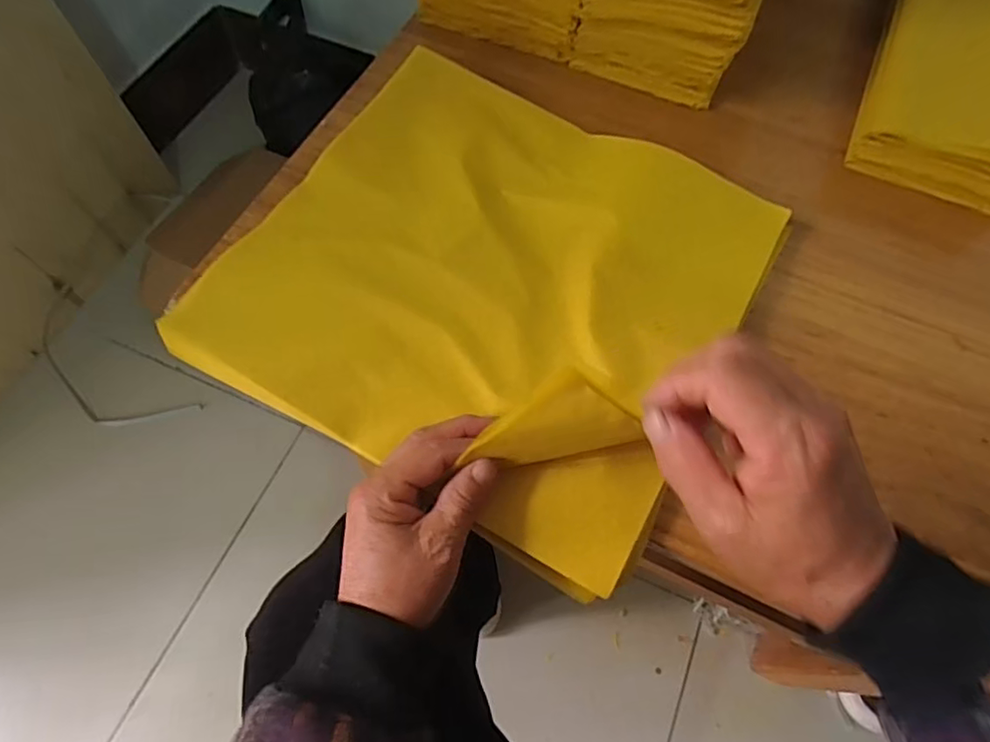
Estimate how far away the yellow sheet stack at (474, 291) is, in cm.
36.5
